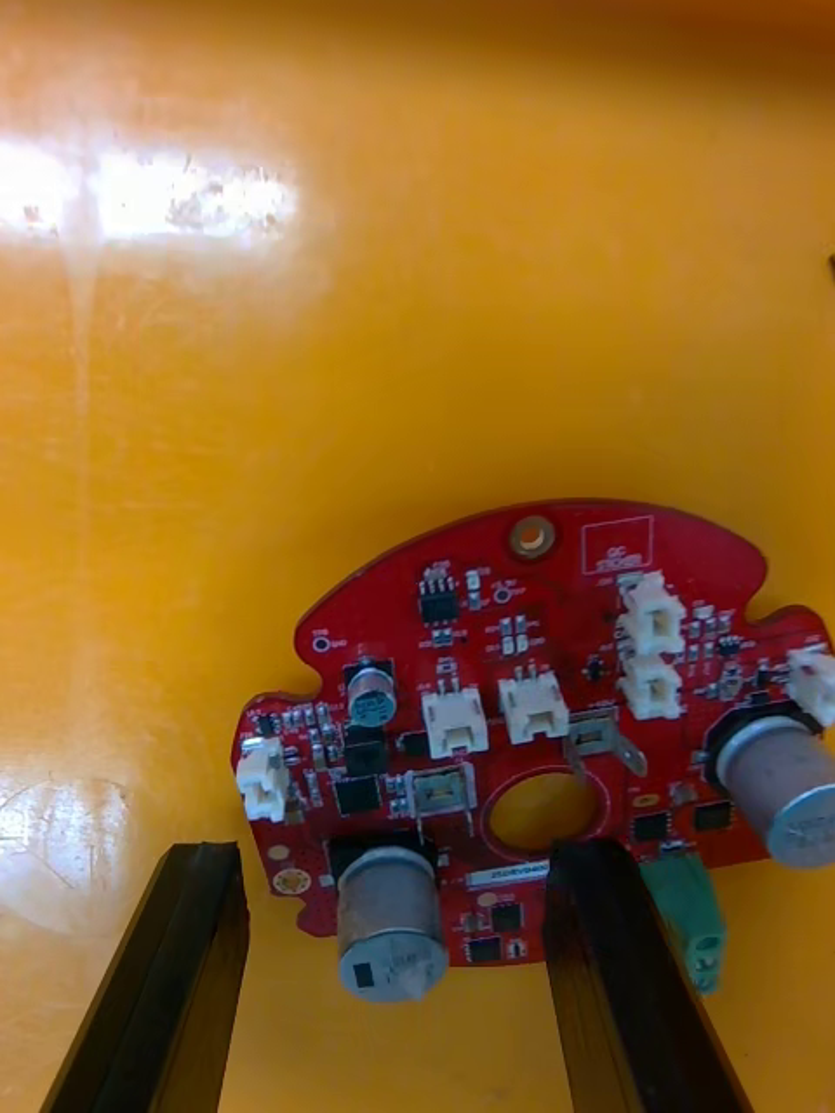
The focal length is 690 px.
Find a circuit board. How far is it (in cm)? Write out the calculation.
Location: (625, 651)
Edges: (257, 850), (750, 623)
Apparent size = √((750 - 257)² + (850 - 623)²) = 543 px
True size ≈ 8.2 cm
Depth = focal length · true size / apparent size = 690 · 8.2 / 543 = 10.4 cm
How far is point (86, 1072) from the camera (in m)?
0.068
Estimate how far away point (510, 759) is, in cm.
10.4
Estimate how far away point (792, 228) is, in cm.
9.4
